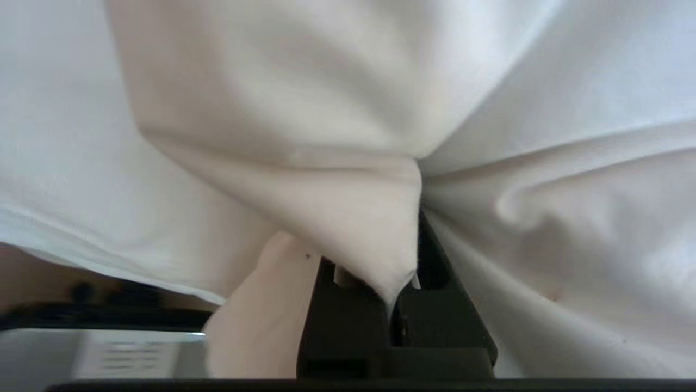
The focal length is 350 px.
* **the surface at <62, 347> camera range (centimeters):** 40.9
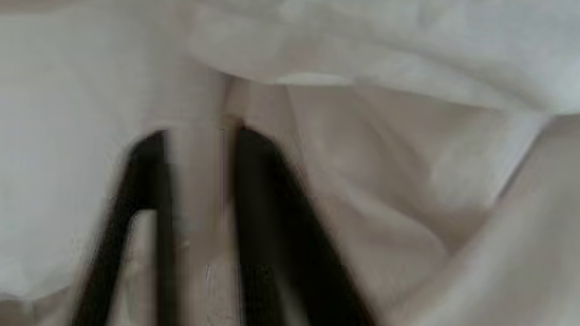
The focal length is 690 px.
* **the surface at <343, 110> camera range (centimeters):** 23.9
